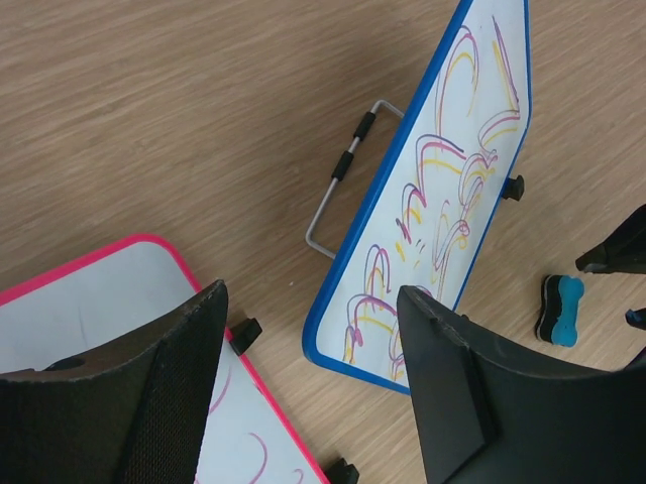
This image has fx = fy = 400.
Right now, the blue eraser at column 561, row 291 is 35.5 centimeters from the gripper tips.
